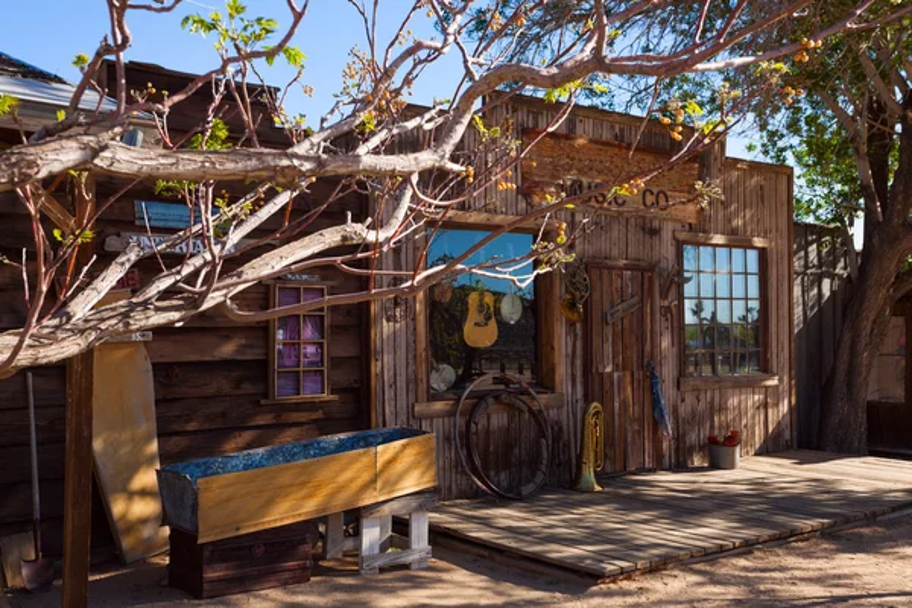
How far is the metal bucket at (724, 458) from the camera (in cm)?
965.6
